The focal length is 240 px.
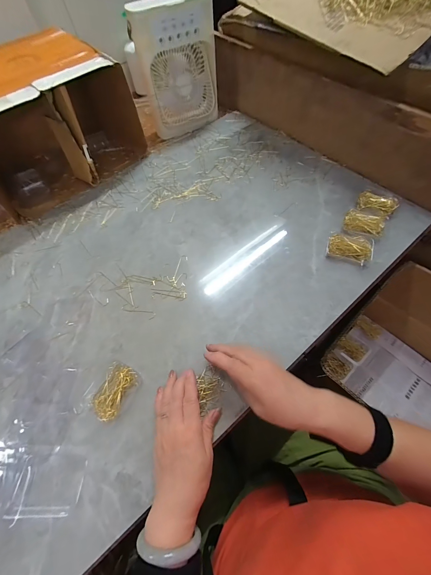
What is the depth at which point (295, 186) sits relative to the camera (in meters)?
0.572

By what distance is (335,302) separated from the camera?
420 millimetres

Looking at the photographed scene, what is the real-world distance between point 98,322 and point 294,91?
26.48 inches

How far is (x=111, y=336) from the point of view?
16.22 inches

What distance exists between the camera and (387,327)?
723 millimetres

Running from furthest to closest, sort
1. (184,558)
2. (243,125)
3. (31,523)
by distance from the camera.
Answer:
(243,125) → (31,523) → (184,558)

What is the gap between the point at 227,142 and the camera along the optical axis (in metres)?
0.669

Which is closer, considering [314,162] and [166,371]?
[166,371]

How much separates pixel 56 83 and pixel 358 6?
57.0 centimetres

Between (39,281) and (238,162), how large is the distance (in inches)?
20.63

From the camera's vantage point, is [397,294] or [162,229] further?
[397,294]

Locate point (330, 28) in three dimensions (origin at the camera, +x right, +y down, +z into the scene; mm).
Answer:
(211, -476, 449)

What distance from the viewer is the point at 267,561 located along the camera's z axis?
23.4 cm

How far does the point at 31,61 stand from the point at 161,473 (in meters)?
0.770

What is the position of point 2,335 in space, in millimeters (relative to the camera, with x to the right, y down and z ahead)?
(-366, 83, 421)

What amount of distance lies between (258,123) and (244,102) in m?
0.075

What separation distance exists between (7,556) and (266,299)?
467 mm

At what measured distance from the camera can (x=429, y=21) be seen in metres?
0.434

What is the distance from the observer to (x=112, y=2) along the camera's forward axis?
2.332 feet

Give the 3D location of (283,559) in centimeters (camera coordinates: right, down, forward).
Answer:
(6.3, 25.2, 22.7)

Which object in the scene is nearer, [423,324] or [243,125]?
[423,324]

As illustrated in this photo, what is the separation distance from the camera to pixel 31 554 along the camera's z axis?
288 mm

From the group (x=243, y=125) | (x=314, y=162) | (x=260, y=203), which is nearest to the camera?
(x=260, y=203)
